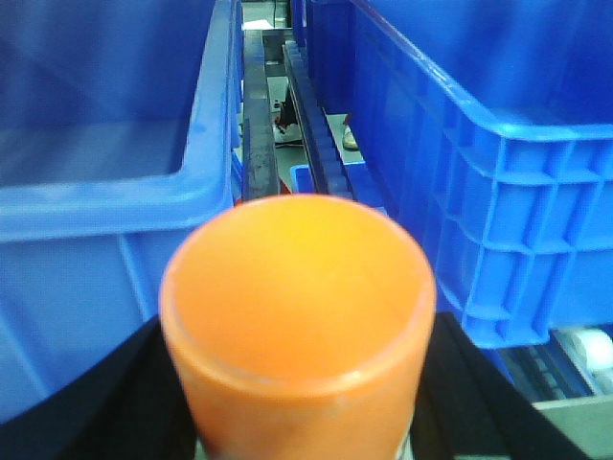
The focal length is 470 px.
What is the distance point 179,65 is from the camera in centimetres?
58.1

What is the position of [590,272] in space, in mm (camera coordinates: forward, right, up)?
(300, 187, -41)

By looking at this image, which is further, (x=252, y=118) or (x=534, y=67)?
(x=534, y=67)

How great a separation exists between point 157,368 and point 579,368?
332mm

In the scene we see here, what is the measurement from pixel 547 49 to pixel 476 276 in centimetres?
47.8

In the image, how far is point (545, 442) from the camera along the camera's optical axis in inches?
2.58

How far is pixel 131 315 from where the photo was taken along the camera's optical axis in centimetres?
22.3

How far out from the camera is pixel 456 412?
2.98 inches

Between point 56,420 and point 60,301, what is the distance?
0.543ft

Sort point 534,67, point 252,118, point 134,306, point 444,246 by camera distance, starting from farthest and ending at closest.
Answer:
point 534,67, point 252,118, point 444,246, point 134,306

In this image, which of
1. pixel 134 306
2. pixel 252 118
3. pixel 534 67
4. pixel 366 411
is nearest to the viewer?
pixel 366 411

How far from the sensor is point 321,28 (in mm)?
623

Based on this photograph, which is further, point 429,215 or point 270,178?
point 270,178

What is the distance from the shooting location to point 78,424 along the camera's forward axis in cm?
6.7

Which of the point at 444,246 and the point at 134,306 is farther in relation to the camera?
the point at 444,246

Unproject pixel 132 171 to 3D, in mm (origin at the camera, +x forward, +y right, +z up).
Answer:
(528, -179, 42)

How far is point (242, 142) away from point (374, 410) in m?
0.463

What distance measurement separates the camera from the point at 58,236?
0.618ft

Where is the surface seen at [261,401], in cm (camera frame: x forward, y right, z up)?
(6.8, -0.5, -2.8)

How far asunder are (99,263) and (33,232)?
2.9cm

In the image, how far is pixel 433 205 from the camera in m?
0.351

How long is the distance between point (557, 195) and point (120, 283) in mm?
235

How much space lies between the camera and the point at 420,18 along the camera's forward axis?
1.968 ft
